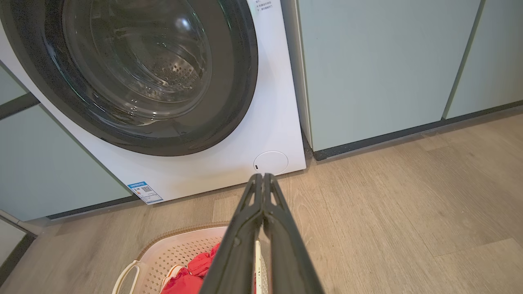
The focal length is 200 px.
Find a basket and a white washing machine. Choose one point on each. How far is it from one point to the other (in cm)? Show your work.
Basket: at (173, 249), depth ≈ 48.3 cm
White washing machine: at (158, 74), depth ≈ 47.2 cm
Difference across the image ≈ 42.1 cm
Depth difference = 48.3 − 47.2 = 1.1 cm
Straight-line distance = √(difference across the image² + depth difference²) = √(42.1² + 1.1²) = 42.1 cm
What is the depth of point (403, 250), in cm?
45.2
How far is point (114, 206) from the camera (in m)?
0.830
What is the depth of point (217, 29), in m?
0.388
